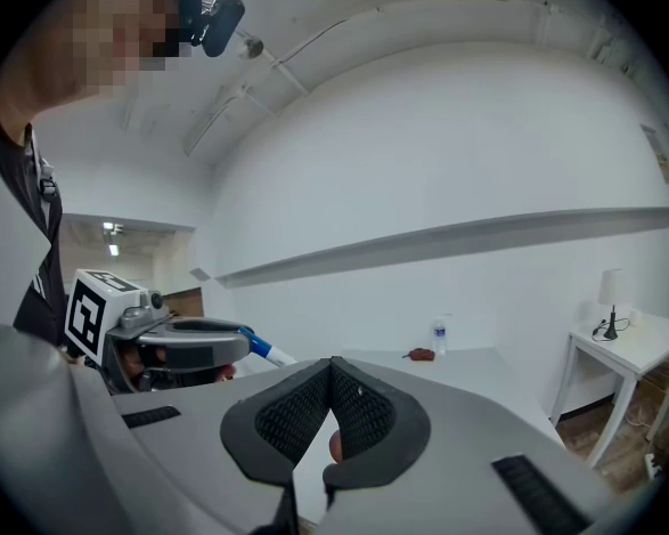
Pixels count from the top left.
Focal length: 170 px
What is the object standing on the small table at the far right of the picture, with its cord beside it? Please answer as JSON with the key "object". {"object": "table lamp"}
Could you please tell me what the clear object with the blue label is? A plastic bottle
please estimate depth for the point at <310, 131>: ~110.2 cm
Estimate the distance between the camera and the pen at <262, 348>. ~14.0 cm
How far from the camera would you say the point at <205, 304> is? ~175.6 cm
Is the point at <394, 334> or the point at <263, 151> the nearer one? the point at <394, 334>
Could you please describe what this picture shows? A wide-angle view from a gripper shows its dark textured fingers in front, a person at the left beside another gripper device holding a blue and white marker, and a white room with tables in the background.
